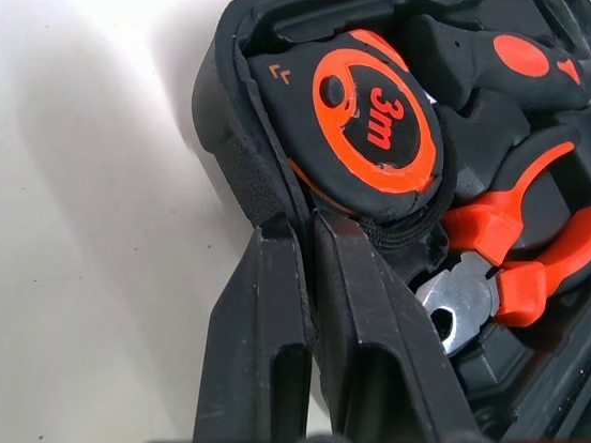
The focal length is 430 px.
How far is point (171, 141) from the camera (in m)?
0.137
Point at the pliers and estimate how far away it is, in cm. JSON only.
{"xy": [466, 294], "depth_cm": 12.1}
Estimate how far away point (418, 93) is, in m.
0.126
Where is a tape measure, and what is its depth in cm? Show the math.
Pixel: (351, 117)
Edges: (317, 42), (400, 218)
Size in the image = sqrt((400 - 317)**2 + (218 - 42)**2) = 195 px
Real size ~ 5.3 cm
Distance = focal length * real size / size in the image = 430 * 5.3 / 195 = 11.7 cm
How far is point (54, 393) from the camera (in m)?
0.108
